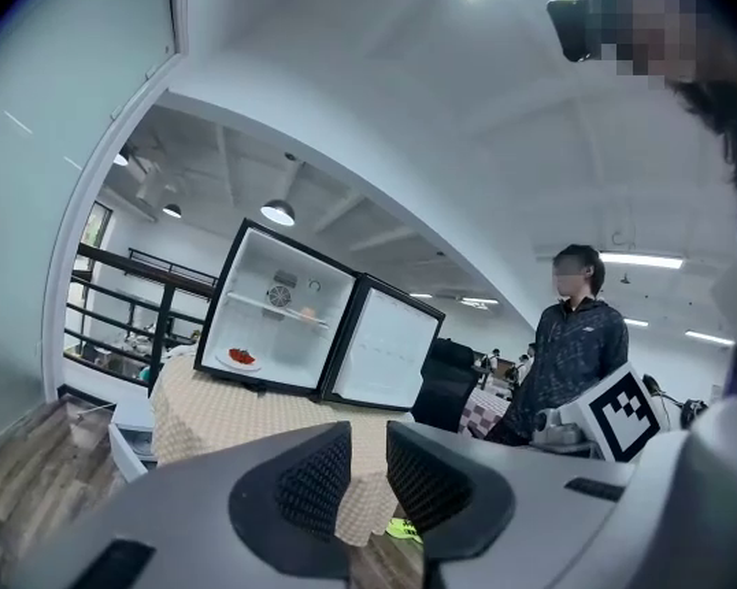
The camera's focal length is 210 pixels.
Between the spot at pixel (210, 243) and the spot at pixel (378, 303), how far is it?
(A) 7.79 m (B) 3.92 m (C) 5.52 m
C
Give the depth of the spot at pixel (432, 225) relative to the camera.
(A) 1.24 m (B) 1.98 m
B
how far away is the spot at pixel (378, 303) from the camera in this shot
(A) 0.71 m (B) 1.40 m
A
